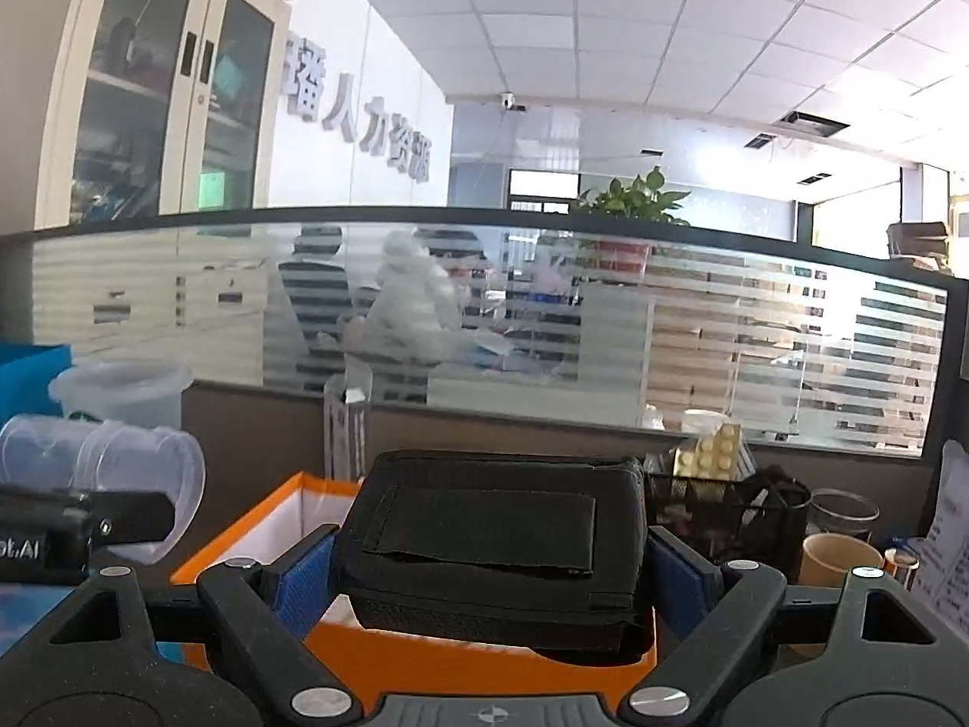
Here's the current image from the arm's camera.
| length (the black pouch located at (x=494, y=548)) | 7 centimetres |
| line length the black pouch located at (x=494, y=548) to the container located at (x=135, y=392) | 48 centimetres |
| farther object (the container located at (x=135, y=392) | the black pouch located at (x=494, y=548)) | the container |
